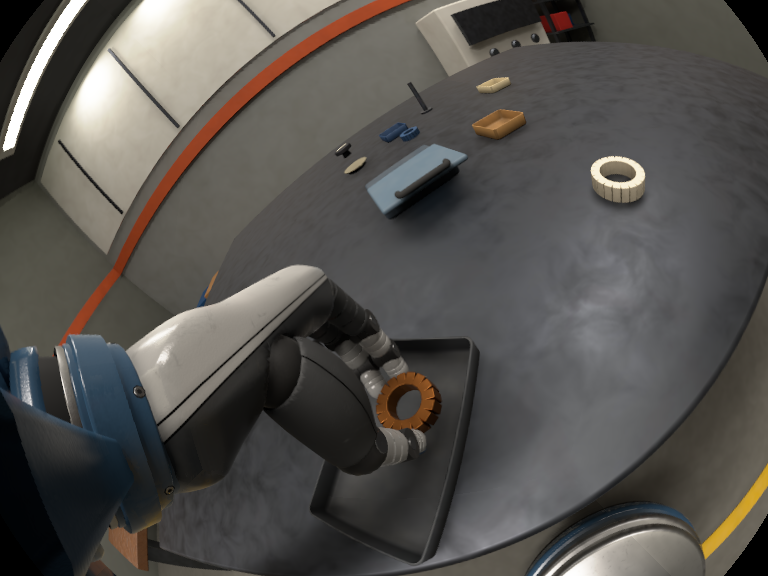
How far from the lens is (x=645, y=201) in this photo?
21.7cm

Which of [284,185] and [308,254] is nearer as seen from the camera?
[308,254]

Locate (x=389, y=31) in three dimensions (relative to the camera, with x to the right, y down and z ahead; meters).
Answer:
(0.072, -3.367, 2.382)

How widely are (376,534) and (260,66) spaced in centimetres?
400.8

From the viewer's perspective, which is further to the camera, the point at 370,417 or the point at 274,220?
the point at 274,220

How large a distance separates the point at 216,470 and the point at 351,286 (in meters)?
0.407

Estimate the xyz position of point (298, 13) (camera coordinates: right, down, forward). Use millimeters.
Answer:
(-1059, -3399, 1947)

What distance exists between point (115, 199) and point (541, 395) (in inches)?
200.92

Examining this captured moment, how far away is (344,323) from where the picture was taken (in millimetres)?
194

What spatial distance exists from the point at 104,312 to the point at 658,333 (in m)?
5.295

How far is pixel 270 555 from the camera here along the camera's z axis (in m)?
0.207

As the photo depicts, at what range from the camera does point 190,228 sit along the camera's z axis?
329.6cm

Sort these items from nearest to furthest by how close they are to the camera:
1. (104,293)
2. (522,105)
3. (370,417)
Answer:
1. (370,417)
2. (522,105)
3. (104,293)

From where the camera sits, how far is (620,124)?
0.306m

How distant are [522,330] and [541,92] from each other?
75.8 cm

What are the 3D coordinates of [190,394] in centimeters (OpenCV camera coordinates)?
(-5.4, 3.0, 5.8)

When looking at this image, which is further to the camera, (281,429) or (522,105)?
(522,105)

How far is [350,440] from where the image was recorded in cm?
10.5

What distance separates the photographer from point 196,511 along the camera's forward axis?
0.316 m

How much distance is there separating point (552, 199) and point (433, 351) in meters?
0.273

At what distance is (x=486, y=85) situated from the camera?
2.519 ft

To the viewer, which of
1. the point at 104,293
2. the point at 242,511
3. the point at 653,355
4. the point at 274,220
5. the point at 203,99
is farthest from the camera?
the point at 104,293

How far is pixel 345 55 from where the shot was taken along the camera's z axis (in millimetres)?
2504
